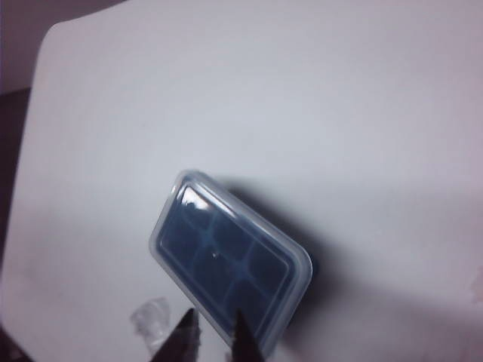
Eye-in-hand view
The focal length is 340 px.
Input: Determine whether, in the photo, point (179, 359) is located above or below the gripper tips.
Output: In the photo, point (179, 359) is below the gripper tips.
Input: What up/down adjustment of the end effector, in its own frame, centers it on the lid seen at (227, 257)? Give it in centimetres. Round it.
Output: Move the gripper 6 cm down.
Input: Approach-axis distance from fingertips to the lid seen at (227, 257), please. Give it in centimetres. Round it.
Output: Close to 9 cm.
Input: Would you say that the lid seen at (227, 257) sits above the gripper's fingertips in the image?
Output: Yes.
